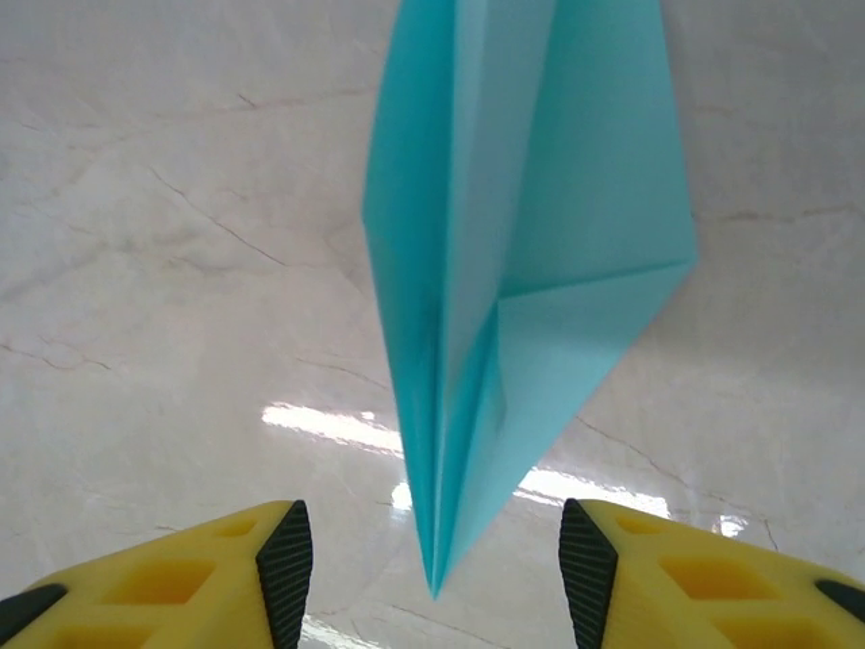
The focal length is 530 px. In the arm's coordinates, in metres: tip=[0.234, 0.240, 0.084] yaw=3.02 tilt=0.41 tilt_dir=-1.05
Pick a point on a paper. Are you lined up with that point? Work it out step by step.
Paper: at (527, 212)
Spot straight below the gripper: (493, 411)
Gap right in the picture ≈ 0.010 m
Gap up in the picture ≈ 0.060 m
Picture right, in the arm's axes = (cos(yaw), sin(yaw)) = (cos(3.02), sin(3.02)) = (-0.993, 0.121)
Picture up, in the arm's axes = (-sin(yaw), cos(yaw)) = (-0.121, -0.993)
Move = gap right · picture right + gap up · picture up = 0.010 · (-0.993, 0.121) + 0.060 · (-0.121, -0.993) = (-0.017, -0.058) m
New position = tip + move = (0.234, 0.240) + (-0.017, -0.058) = (0.217, 0.182) m
Distance to move = √((-0.017)² + (-0.058)²) = 0.060 m
Lined up (within 0.02 m)? 0.060 ≥ 0.02, so no
